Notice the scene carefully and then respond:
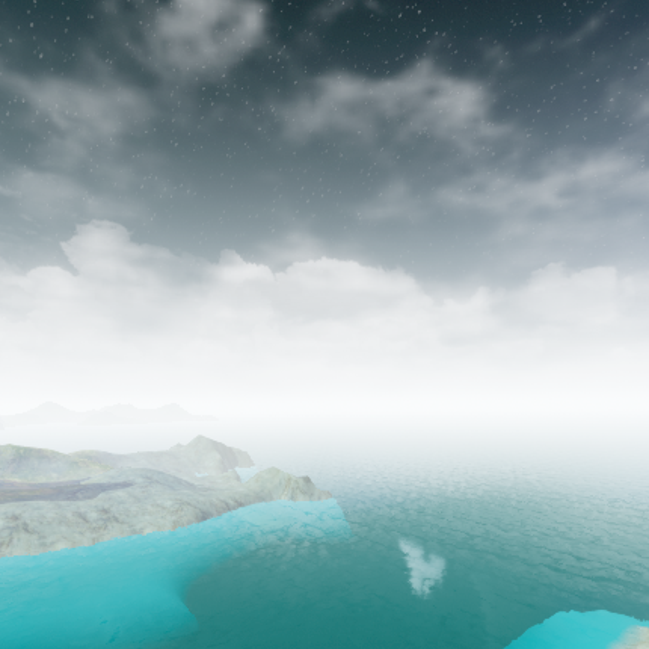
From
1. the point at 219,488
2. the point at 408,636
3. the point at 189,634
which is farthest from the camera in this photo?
the point at 219,488

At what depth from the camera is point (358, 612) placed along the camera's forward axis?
46026mm

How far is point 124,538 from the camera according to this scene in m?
41.6

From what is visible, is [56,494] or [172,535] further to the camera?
[56,494]

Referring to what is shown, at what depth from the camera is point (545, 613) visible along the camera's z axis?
47.8m

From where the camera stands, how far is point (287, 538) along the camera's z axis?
56153mm

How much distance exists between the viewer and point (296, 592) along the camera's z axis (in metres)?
49.8

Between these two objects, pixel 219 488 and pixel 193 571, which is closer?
pixel 193 571

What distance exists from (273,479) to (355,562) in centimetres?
1514

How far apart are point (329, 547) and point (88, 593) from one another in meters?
29.7

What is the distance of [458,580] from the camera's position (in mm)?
55743

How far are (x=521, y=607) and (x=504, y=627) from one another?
6.51 meters

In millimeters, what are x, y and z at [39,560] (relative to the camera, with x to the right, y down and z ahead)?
(-23054, 19486, 36213)

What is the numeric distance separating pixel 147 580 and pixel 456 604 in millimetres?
31016

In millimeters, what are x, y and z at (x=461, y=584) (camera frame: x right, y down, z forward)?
(16241, 31640, 54118)

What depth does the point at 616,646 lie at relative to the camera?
2178cm

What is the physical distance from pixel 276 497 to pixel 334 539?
9.13m

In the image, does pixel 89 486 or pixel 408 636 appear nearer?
pixel 408 636

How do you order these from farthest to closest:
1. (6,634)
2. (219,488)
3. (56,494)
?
(219,488)
(56,494)
(6,634)

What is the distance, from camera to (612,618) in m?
25.3

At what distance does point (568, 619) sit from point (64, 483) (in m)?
57.3

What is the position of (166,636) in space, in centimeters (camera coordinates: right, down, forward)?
(-1100, 2198, 3062)

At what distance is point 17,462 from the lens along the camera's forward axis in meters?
63.4
